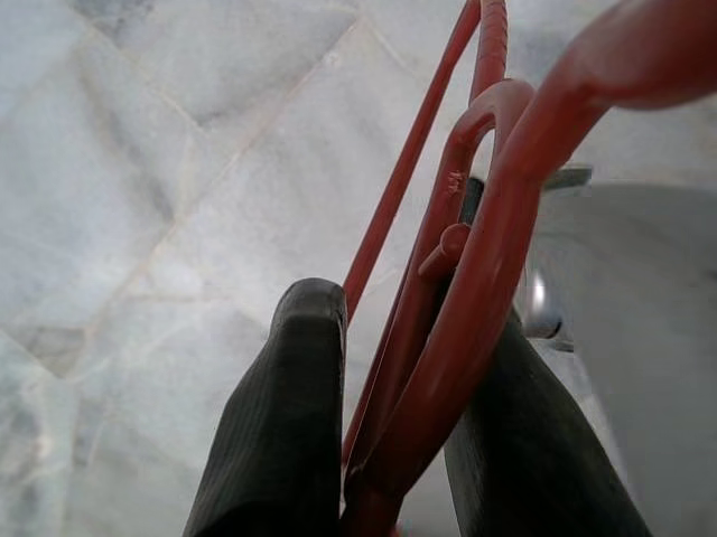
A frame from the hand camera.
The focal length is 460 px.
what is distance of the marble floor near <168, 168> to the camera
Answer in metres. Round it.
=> 0.62
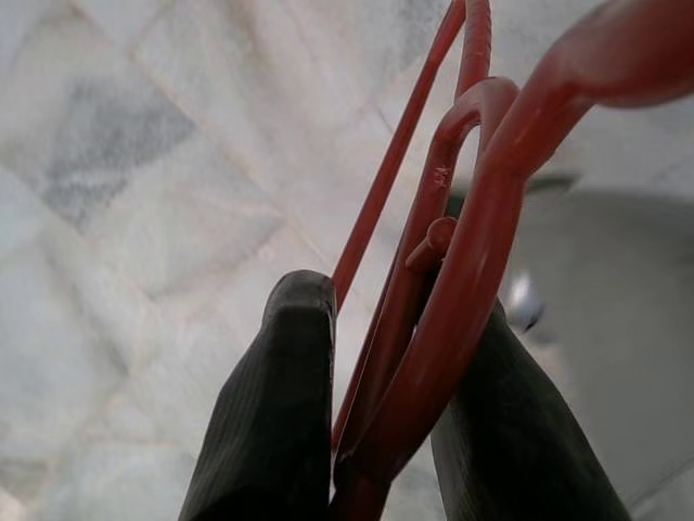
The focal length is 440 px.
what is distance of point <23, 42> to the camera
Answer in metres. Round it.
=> 0.60
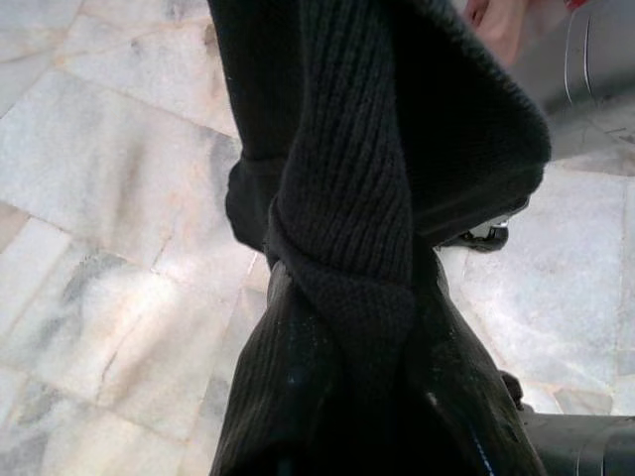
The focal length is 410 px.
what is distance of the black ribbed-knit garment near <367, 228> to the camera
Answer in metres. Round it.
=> 0.06
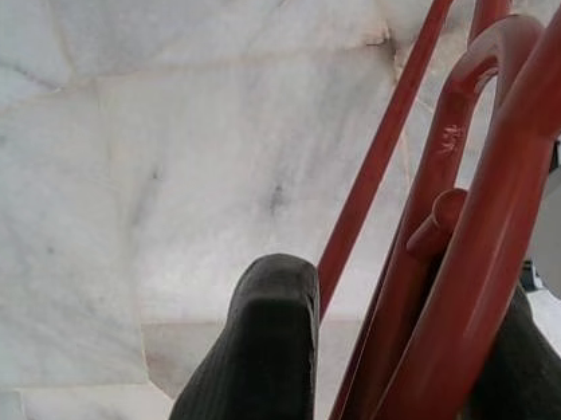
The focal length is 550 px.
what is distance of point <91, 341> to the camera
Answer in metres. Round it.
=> 0.77
